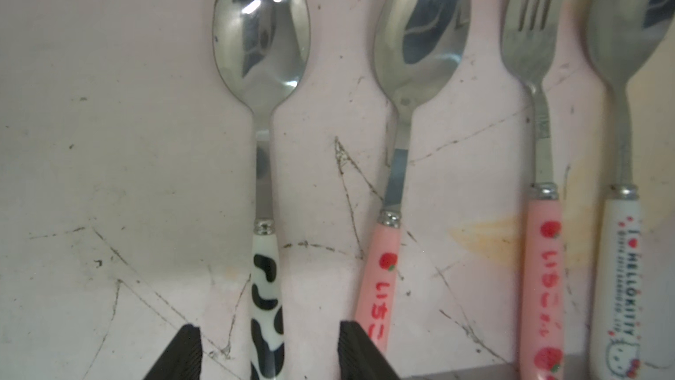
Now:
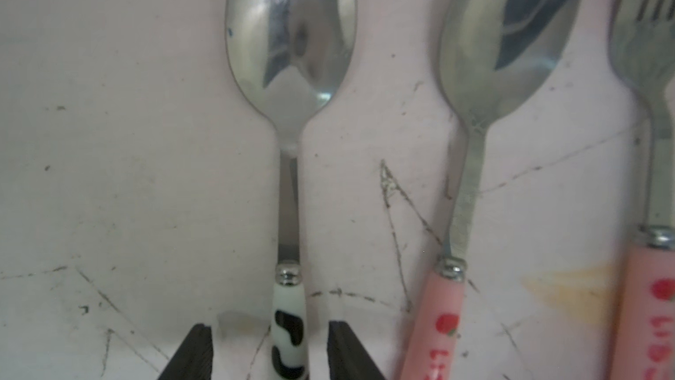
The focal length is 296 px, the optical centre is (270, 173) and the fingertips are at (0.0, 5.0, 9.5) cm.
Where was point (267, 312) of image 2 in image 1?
[248, 261]
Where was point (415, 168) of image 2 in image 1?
[361, 142]
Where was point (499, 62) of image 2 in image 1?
[413, 58]
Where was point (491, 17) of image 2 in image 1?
[405, 26]
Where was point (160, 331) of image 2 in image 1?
[160, 279]
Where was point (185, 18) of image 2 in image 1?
[182, 28]
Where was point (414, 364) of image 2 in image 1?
[364, 297]
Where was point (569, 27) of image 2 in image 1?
[463, 33]
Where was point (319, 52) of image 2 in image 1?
[280, 53]
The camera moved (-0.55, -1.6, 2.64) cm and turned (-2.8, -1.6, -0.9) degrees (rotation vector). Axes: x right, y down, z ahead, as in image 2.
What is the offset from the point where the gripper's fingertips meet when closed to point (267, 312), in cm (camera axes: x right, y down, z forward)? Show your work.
Match in image 1: (248, 261)
Lens distortion: small
Corrected for the turn = (248, 261) rotated by (2.8, 1.6, 0.9) degrees = (255, 245)
Shift in y = 245 - 312 = -67 px
Pixels from centre = 245 - 173 = 72 px
Depth = (focal length * move down - pixels from centre * move ahead) / shift = (296 * (-1.6) - 72 * 2.64) / (-67) = (-473.6 - 190.08) / (-67) = -663.68 / (-67) = 9.9 cm
Right of the camera ~ -0.1 cm
Down from the camera ~ 4.3 cm
Offset = (right, down, depth) - fingertips = (-0.1, 4.3, 9.9) - (0.0, 5.0, 9.5) = (-0.1, -0.7, 0.4) cm
Between the fingers? maybe
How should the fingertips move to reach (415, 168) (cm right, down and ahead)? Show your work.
Match in image 1: (361, 142)
Lens distortion: small
Corrected for the turn = (361, 142) rotated by (2.8, 1.6, 0.9) degrees = (371, 128)
Shift in x = 371 - 415 = -44 px
Pixels from centre = 371 - 270 = 101 px
Depth = (focal length * move right - pixels from centre * move ahead) / shift = (296 * (-0.55) - 101 * 2.64) / (-44) = (-162.8 - 266.64) / (-44) = -429.44 / (-44) = 9.8 cm
Right of the camera = (x - centre x) * depth / focal length = (415 - 270) * 9.8 / 296 = 4.8 cm
Down from the camera = (y - centre y) * depth / focal length = (168 - 173) * 9.8 / 296 = -0.2 cm
Offset = (right, down, depth) - fingertips = (4.8, -0.2, 9.8) - (0.0, 5.0, 9.5) = (4.8, -5.2, 0.3) cm
Between the fingers? no
